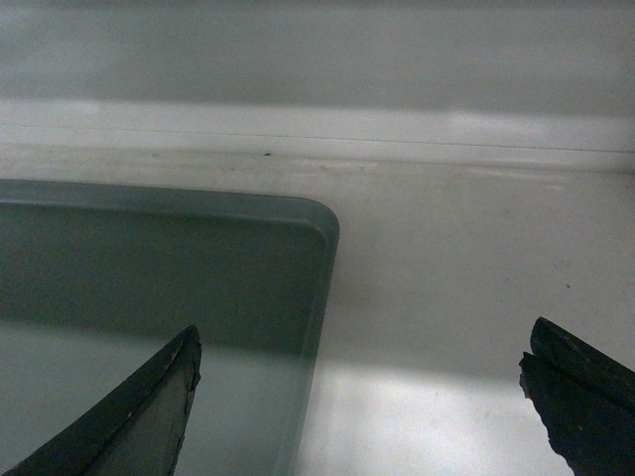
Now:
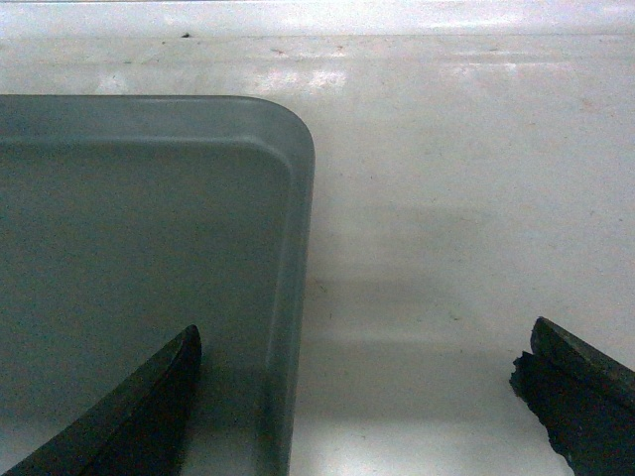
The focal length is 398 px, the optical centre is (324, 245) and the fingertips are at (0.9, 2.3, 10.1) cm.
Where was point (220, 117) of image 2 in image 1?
[289, 208]
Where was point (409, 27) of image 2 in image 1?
[406, 157]
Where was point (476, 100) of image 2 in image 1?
[439, 205]
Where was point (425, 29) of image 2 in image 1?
[416, 159]
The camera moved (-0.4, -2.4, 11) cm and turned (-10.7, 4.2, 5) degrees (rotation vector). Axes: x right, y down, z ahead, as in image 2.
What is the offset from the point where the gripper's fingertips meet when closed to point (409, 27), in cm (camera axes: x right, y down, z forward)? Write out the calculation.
In image 1: (406, 157)
Lens distortion: small
Without the rotation = (406, 157) rotated by (10.7, -4.2, -5) degrees = (368, 70)
Shift in y = 70 - 27 = 43 px
Pixels from centre = 70 - 245 = -175 px
Depth = (focal length * move down - pixels from centre * move ahead) / shift = (398 * (-2.4) - (-175) * 11) / 43 = (-955.2 - (-1925)) / 43 = 969.8 / 43 = 22.6 cm
Right of the camera = (x - centre x) * depth / focal length = (409 - 324) * 22.6 / 398 = 4.8 cm
Down from the camera = (y - centre y) * depth / focal length = (27 - 245) * 22.6 / 398 = -12.4 cm
From the fingertips = (right, down, depth) - fingertips = (4.8, -12.4, 22.6) - (0.9, 2.3, 10.1) = (3.9, -14.7, 12.5) cm
Between the fingers? no
